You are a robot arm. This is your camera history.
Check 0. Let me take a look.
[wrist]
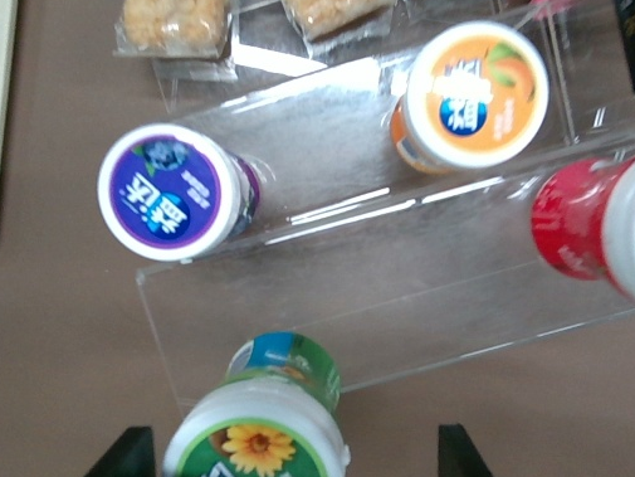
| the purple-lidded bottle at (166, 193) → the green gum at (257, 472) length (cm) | 11 |
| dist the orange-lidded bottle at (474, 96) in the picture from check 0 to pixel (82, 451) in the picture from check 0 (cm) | 39 |
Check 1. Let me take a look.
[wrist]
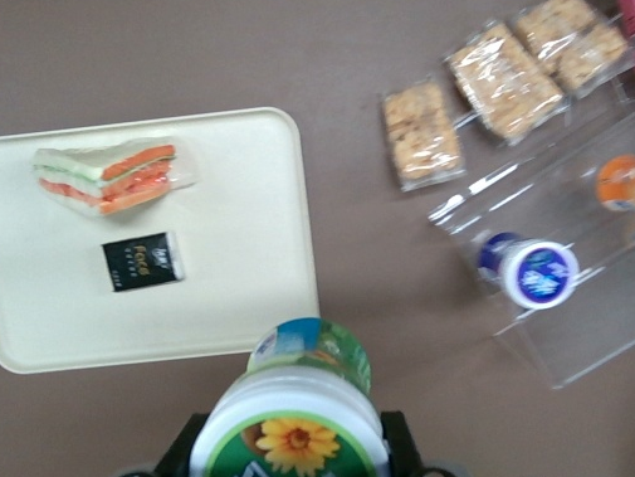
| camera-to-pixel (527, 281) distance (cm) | 37 |
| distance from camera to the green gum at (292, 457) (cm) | 12 |
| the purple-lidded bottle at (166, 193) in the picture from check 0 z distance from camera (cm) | 20 |
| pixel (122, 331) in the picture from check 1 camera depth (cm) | 56 |
